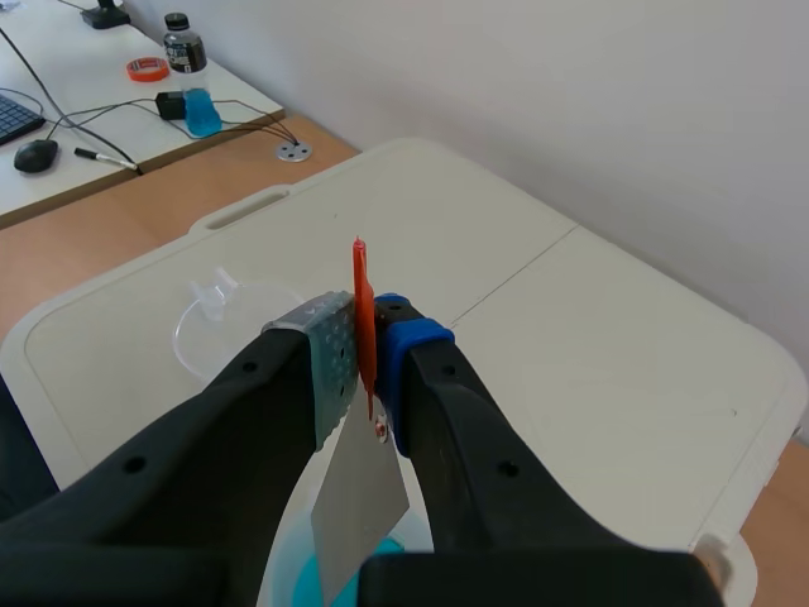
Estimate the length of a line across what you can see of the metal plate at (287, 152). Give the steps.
Physical size: about 7.3 cm
Edges: (276, 151), (311, 151)
Size in the image = 311 - 276 = 35 px
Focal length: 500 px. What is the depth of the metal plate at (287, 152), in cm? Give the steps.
Depth = focal length * physical size / size in the image = 500 * 7.3 / 35 = 104.3 cm
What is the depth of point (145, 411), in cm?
39.6
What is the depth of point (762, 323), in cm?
59.7
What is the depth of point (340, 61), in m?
0.909
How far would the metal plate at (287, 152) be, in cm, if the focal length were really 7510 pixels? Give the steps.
Depth = focal length * physical size / size in the image = 7510 * 7.3 / 35 = 1566.4 cm
